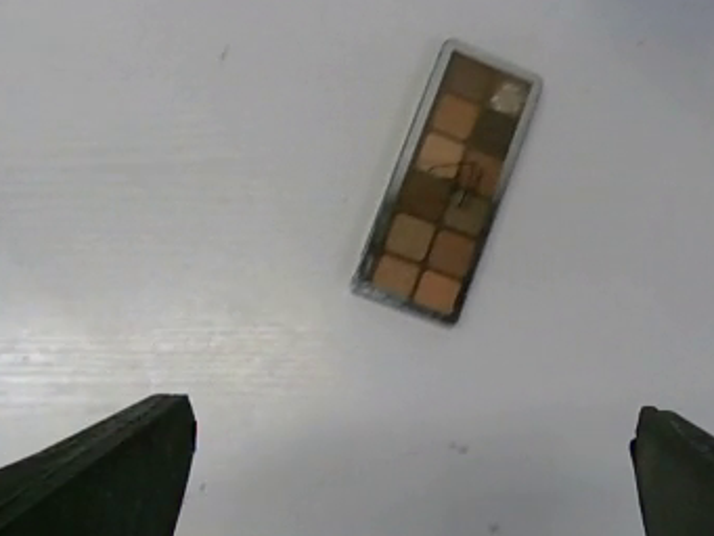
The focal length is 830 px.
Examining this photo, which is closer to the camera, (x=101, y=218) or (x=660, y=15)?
(x=101, y=218)

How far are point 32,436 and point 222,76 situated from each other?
0.594 feet

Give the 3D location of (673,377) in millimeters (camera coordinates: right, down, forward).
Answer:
(154, 53, 384)

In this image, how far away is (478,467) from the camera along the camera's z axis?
372mm

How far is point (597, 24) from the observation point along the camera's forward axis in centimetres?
41.1

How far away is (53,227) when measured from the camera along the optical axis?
1.241ft

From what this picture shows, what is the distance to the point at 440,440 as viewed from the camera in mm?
373

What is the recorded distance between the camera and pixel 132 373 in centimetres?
37.0

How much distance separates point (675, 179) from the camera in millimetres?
400

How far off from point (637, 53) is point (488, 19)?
0.254 feet

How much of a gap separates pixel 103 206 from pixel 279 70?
3.99 inches

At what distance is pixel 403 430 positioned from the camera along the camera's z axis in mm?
372

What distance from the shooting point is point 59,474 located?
0.105 meters

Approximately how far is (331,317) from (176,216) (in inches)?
3.25

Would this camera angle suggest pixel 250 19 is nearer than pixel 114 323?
No

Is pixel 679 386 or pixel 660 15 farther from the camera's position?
pixel 660 15

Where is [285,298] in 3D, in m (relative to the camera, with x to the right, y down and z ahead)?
(-0.032, 0.014, 0.379)

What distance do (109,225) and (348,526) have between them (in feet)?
0.562

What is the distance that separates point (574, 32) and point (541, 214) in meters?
0.095

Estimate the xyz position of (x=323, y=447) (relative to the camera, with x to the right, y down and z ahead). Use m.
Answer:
(-0.015, 0.081, 0.369)

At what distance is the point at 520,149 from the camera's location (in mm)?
397
